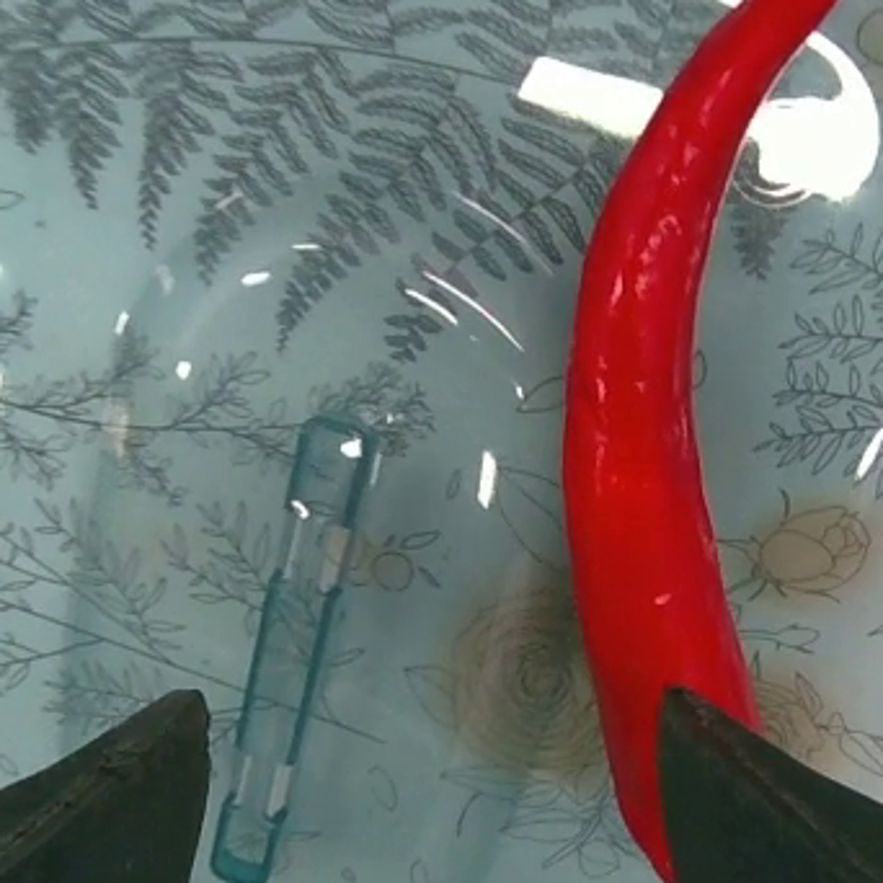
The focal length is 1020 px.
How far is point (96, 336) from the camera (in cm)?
19.4
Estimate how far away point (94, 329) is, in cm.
19.4
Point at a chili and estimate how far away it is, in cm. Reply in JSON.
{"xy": [659, 631], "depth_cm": 16.2}
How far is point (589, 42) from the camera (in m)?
0.162
